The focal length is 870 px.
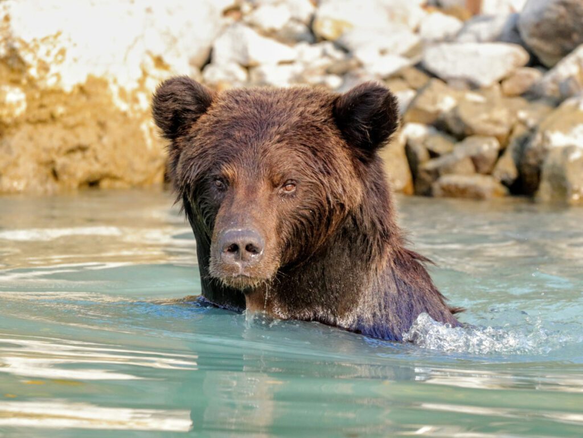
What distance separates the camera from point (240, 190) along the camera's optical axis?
5.27 metres

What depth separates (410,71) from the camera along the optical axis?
69.2ft

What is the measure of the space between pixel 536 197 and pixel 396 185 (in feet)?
9.72

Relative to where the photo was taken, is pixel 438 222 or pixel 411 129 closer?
pixel 438 222

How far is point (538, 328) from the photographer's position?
6246 mm

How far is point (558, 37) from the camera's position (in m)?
20.3

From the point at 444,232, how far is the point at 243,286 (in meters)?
7.34

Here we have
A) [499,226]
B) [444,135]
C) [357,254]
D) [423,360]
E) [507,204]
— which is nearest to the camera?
[423,360]

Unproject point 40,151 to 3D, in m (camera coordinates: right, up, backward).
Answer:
(-4.72, 1.26, -16.39)

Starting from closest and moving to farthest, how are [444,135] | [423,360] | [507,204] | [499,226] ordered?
1. [423,360]
2. [499,226]
3. [507,204]
4. [444,135]

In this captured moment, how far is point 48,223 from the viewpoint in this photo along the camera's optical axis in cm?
1186

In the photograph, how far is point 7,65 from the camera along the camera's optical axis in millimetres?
16000

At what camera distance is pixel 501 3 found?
25.8 m

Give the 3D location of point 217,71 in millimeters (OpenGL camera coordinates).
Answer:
(-1845, 3691, -21828)

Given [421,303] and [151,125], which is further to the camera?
[151,125]

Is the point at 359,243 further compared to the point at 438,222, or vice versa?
the point at 438,222

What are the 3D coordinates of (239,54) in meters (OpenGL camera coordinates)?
(-1.32, 4.20, -22.34)

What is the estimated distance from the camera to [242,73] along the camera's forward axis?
72.5 feet

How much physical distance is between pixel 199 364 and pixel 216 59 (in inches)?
733

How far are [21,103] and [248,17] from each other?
1011 centimetres

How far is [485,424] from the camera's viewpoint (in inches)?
133

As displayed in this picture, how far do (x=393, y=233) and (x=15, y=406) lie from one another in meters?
3.11

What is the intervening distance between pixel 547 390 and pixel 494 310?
3.24 meters
